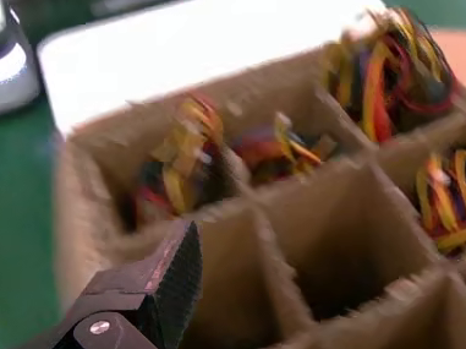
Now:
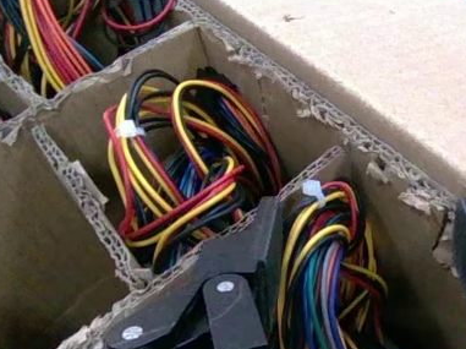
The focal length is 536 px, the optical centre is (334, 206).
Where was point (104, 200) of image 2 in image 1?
[416, 213]
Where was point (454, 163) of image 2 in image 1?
out of view
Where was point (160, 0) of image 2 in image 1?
[445, 98]
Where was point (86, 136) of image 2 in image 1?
[397, 172]
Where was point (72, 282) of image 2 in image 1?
[342, 260]
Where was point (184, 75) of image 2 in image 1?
[449, 146]
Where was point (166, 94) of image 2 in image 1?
[452, 159]
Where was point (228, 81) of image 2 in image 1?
out of view
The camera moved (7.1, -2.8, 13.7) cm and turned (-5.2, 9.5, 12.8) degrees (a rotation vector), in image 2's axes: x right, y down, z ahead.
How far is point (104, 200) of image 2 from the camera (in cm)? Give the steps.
Match in image 1: (416, 213)
Lens distortion: small
With the camera's turn undone = (416, 213) rotated by (5.2, -9.5, -12.8) degrees = (321, 156)
Disparity in x = 321 − 104 = 217 px
Pixels from centre = 321 − 334 = -13 px
Depth = (focal length × move right − pixels from centre × move ahead) ÷ disparity = (536 × 7.1 − (-13) × 13.7) ÷ 217 = (3805.6 − (-178.1)) ÷ 217 = 3983.7 ÷ 217 = 18.4 cm
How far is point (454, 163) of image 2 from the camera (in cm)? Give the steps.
Match in image 1: out of view, so can't triangulate
Estimated depth ≈ 17.0 cm
